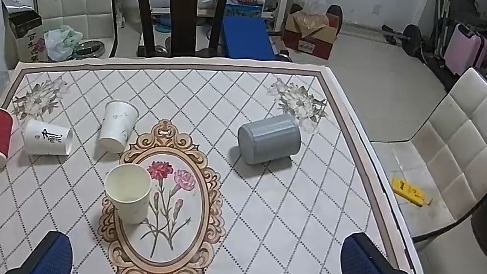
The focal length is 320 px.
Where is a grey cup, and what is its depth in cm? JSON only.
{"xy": [269, 138], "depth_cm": 57.5}
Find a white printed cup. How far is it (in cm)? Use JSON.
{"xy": [47, 138], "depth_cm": 55.8}
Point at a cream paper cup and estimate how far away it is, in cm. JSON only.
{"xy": [128, 193], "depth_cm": 47.0}
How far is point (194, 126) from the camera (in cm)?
67.8
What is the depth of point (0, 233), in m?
0.470
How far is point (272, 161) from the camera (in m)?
0.630
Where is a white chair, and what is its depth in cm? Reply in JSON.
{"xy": [466, 148], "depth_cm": 84.2}
